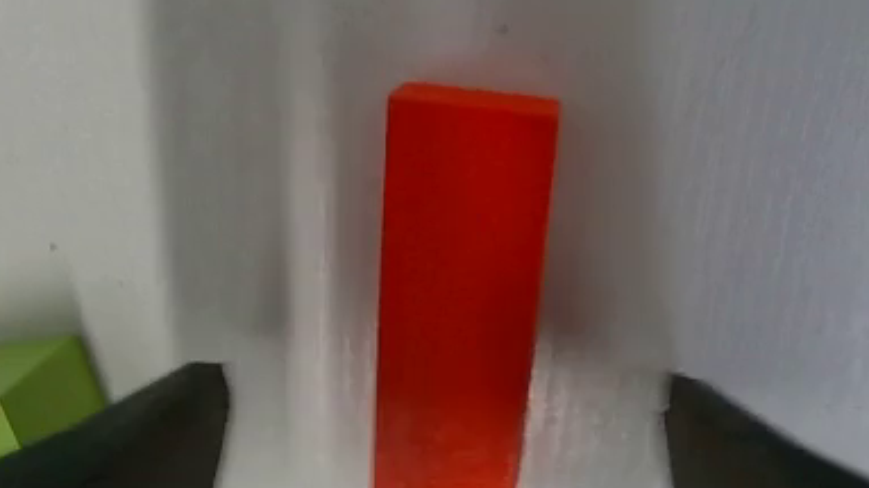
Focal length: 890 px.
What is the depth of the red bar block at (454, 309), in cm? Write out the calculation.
Physical size ≈ 2.5 cm
Edges: (379, 302), (537, 318)
Size in pixels = sqrt((537 - 379)^2 + (318 - 302)^2) = 159 px
Distance from the camera = focal length * physical size / size in pixels = 890 * 2.5 / 159 = 14.0 cm
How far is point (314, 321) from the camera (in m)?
0.159
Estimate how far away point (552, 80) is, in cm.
13.8
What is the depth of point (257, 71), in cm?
14.2
